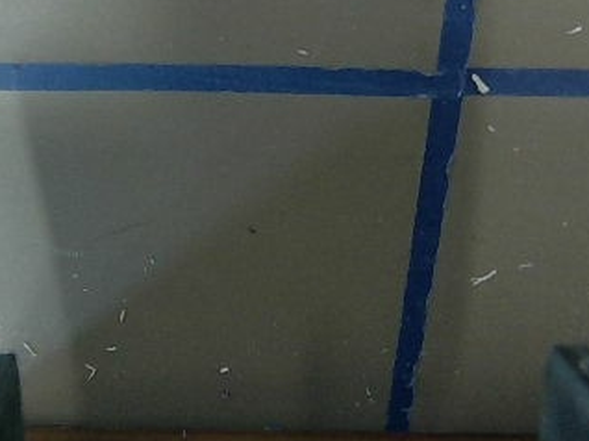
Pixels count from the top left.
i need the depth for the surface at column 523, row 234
Roughly 31.5 cm from the viewpoint.
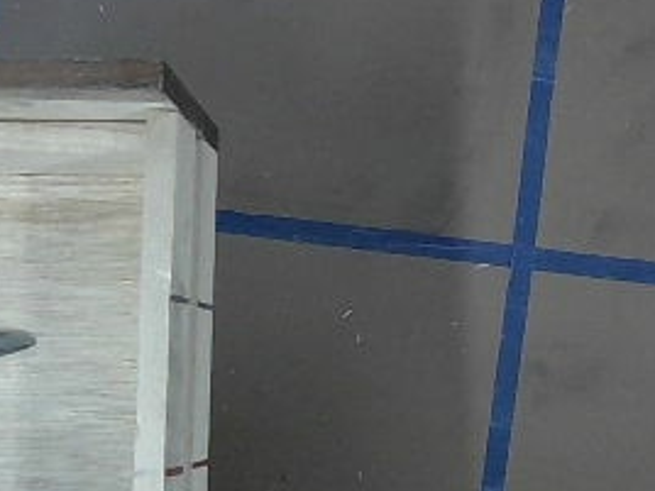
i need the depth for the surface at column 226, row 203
Roughly 50.3 cm from the viewpoint.
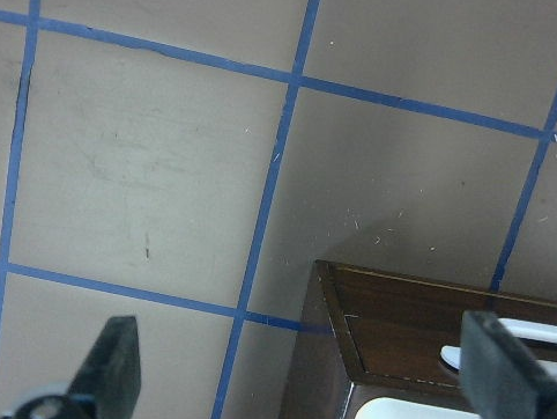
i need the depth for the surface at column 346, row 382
Roughly 33.6 cm from the viewpoint.
